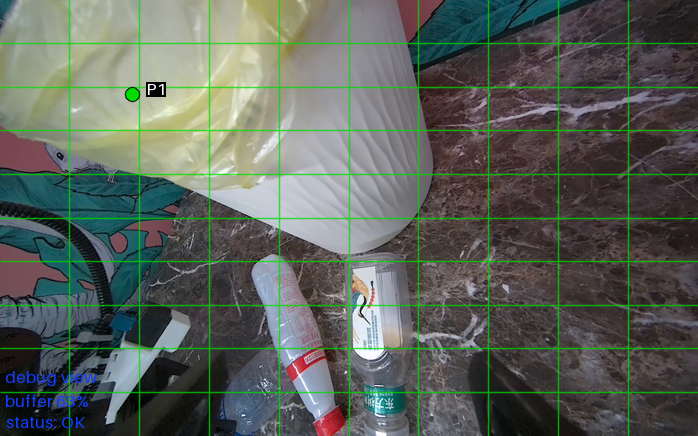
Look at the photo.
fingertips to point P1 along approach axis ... 5.4 centimetres.
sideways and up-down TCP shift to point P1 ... Left 9.3 centimetres / up 8.7 centimetres.
